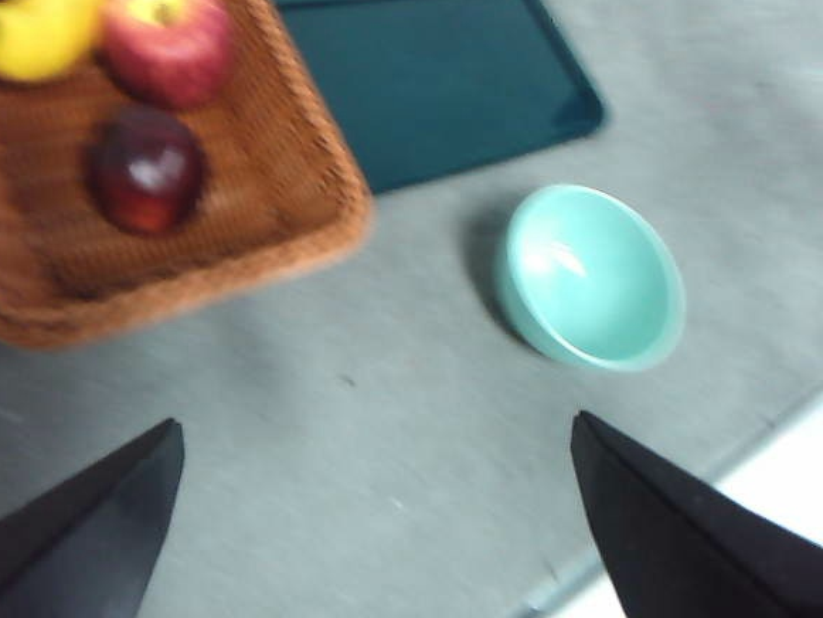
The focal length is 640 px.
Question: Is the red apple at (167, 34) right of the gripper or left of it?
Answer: It's left for the red apple at (167, 34).

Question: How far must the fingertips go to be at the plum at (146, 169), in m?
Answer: About 0.23 meters.

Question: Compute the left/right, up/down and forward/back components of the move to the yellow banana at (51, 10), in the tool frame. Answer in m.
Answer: It's 0.17 meters left, 0.08 meters up and 0.26 meters forward in the gripper's frame.

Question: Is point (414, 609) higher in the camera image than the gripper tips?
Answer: No.

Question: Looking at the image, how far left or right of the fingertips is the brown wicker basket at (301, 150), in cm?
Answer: Probably 5 centimeters left.

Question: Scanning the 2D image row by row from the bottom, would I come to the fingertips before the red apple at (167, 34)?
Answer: Yes.

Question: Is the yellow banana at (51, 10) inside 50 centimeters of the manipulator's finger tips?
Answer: Yes.

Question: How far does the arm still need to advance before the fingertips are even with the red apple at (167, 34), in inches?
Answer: About 10 inches, forward only.

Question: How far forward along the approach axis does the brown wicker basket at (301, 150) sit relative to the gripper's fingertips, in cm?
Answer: About 27 centimeters, forward only.

